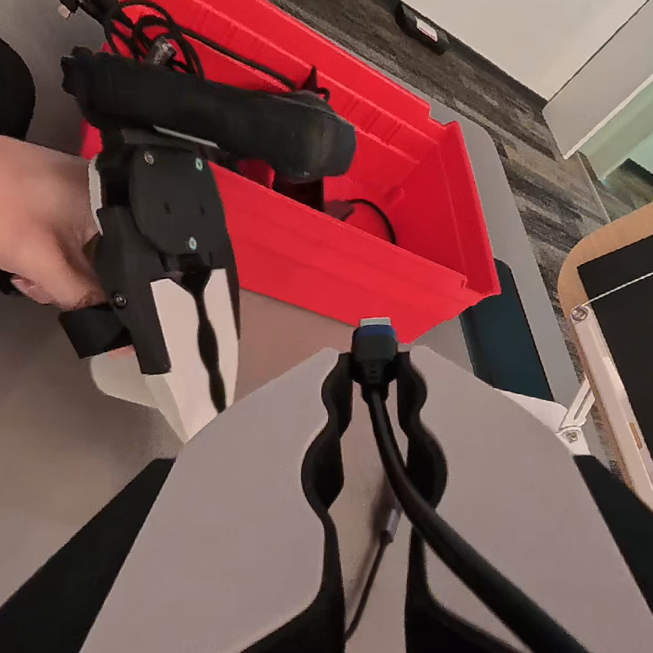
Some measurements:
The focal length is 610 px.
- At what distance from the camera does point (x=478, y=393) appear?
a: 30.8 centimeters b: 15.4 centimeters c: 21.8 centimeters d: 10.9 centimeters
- d: 10.9 centimeters
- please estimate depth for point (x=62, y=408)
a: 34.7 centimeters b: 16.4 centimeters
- a: 34.7 centimeters
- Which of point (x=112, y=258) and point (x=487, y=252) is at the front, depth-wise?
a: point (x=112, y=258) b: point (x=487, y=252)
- a: point (x=112, y=258)
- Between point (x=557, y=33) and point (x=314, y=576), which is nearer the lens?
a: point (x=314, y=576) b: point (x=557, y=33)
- a: point (x=314, y=576)
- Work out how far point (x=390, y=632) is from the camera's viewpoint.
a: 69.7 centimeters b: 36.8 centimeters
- b: 36.8 centimeters
